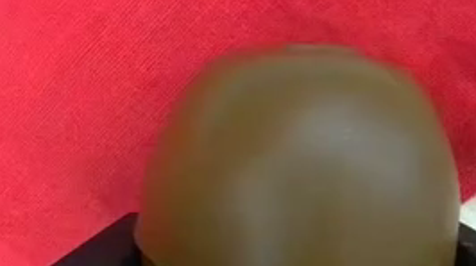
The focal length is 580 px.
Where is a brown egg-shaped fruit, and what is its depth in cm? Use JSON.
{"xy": [297, 222], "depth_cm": 7.5}
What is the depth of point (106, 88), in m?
0.107
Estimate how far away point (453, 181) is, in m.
0.086
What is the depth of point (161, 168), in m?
0.087
